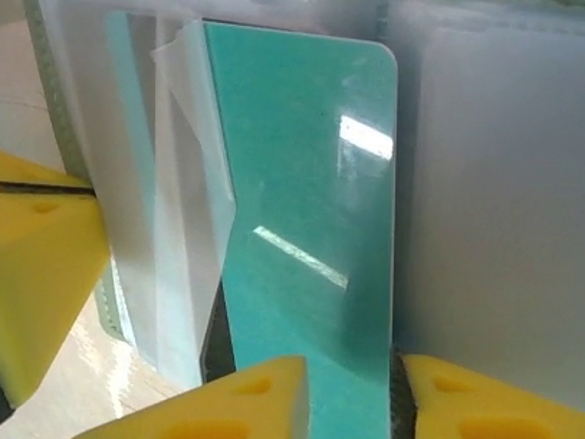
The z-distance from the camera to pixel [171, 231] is 4.5 inches.
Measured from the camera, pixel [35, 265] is 4.3 inches away.
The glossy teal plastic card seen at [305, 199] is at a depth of 3.6 inches.
